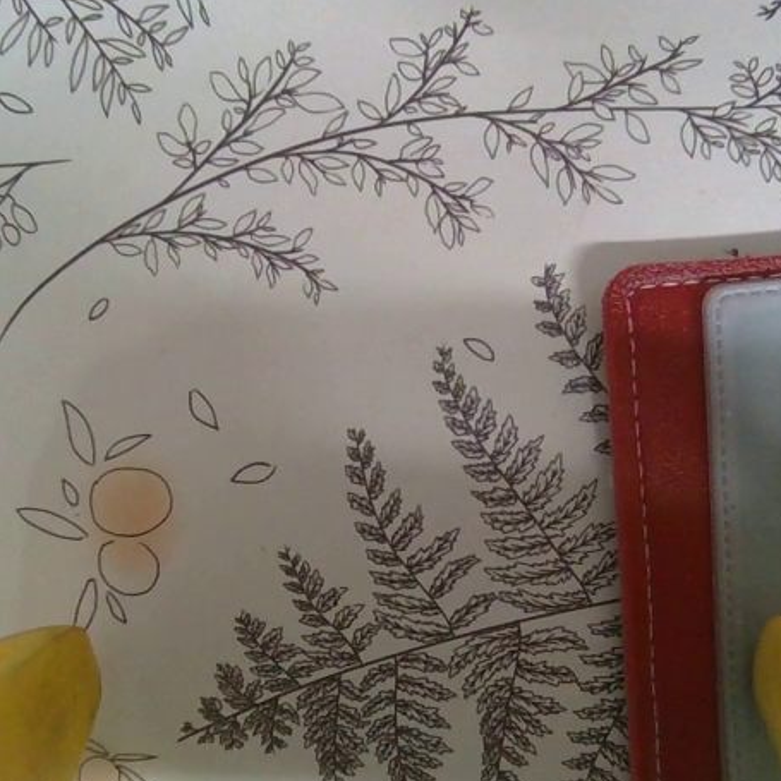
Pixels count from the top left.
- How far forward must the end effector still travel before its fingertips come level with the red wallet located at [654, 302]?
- Looks like 21 millimeters.
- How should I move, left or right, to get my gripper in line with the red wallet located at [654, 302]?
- I'd say right.
